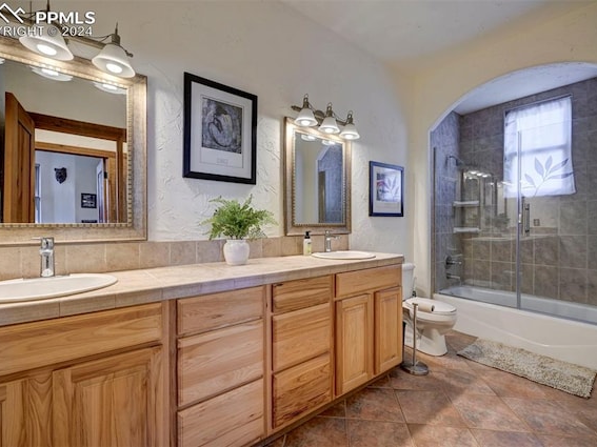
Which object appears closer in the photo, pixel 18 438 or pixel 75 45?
pixel 18 438

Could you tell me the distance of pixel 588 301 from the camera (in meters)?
2.86

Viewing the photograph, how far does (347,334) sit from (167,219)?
1245 millimetres

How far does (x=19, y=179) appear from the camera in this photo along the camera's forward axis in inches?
48.7

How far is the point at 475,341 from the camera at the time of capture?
8.95 ft

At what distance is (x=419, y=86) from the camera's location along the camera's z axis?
313 centimetres

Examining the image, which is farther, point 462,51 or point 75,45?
point 462,51

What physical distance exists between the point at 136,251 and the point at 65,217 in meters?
0.33

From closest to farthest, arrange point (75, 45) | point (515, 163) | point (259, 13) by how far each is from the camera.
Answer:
point (75, 45) → point (259, 13) → point (515, 163)

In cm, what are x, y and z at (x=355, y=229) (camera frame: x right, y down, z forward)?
(51, 6, 258)

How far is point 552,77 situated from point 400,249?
7.44 ft

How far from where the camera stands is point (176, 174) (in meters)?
1.63

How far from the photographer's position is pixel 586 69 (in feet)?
8.88

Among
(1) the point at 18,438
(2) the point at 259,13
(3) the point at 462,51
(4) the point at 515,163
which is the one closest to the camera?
(1) the point at 18,438

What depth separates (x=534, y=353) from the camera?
2439 mm

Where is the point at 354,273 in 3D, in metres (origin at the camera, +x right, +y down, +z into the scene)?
(0.35, 0.31, 1.78)

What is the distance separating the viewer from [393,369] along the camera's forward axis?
2.15 m

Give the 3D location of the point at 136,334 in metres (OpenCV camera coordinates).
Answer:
(-0.58, 0.40, 1.04)

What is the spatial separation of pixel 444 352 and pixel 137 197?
2.61 m

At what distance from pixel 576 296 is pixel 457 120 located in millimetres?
2417

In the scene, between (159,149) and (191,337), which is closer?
(191,337)

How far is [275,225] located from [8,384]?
1.45m

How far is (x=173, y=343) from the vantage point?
3.69ft
